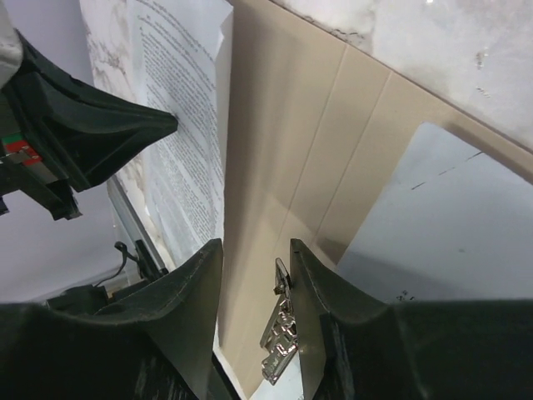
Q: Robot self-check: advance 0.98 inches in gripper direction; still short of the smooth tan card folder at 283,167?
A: yes
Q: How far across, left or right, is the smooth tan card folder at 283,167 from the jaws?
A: 0.5 inches right.
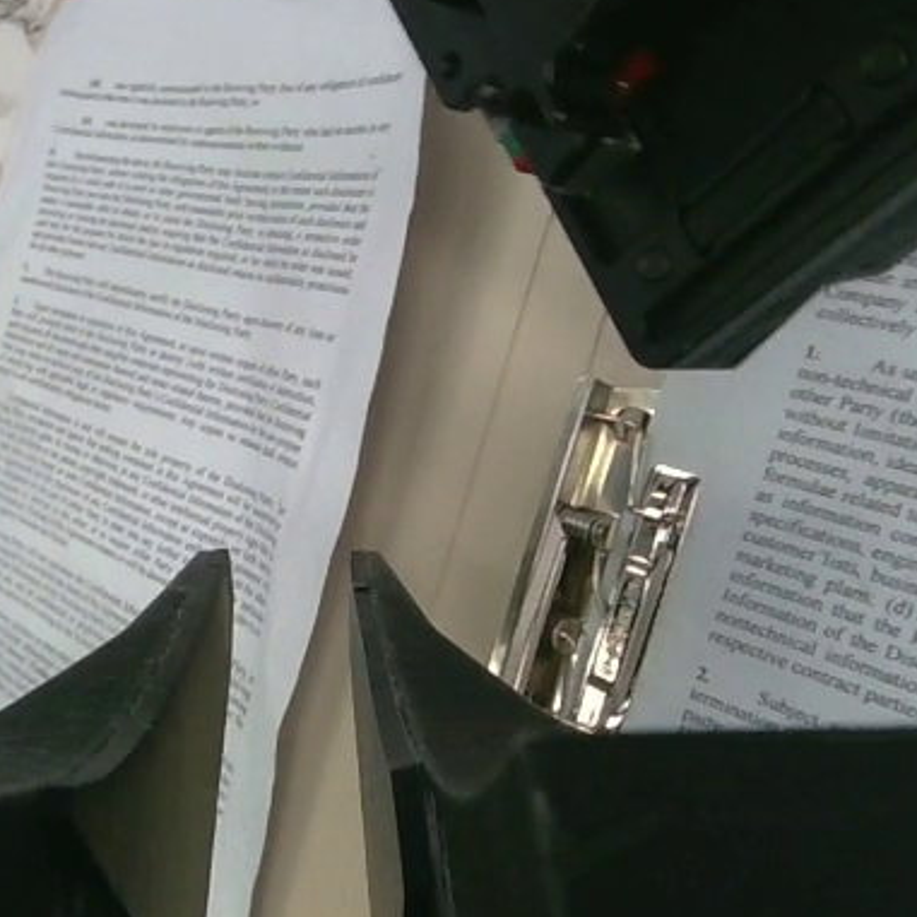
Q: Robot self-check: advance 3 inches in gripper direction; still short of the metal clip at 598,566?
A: no
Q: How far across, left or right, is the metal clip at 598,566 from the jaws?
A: 2.6 inches right.
